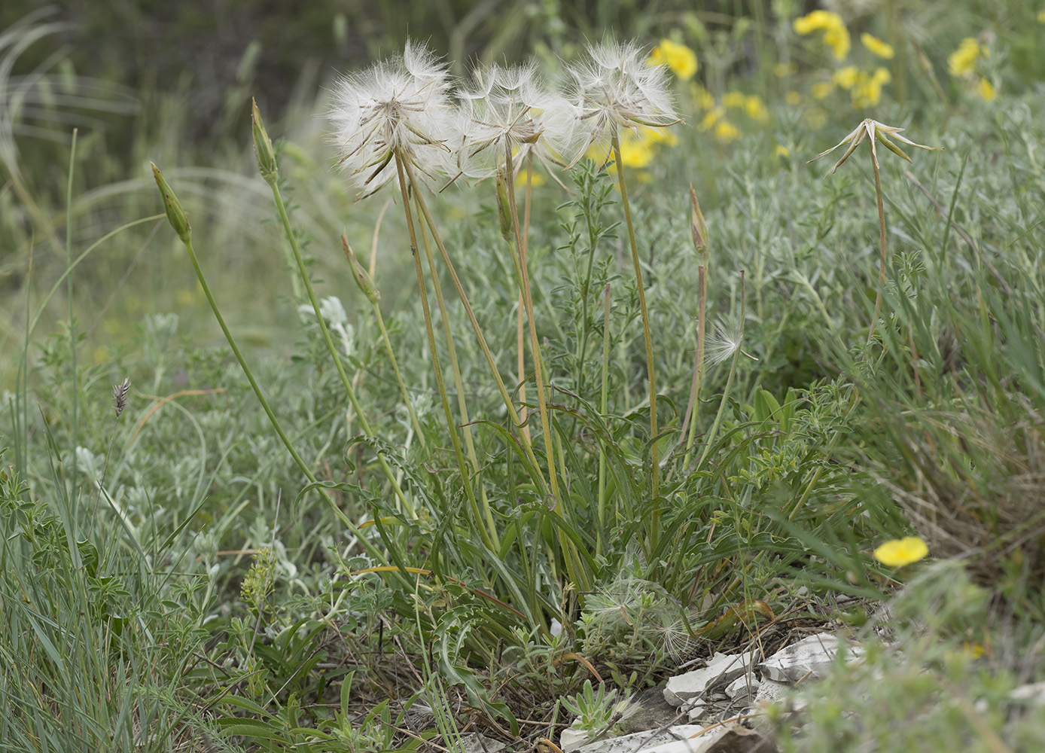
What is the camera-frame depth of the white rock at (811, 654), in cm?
108.7
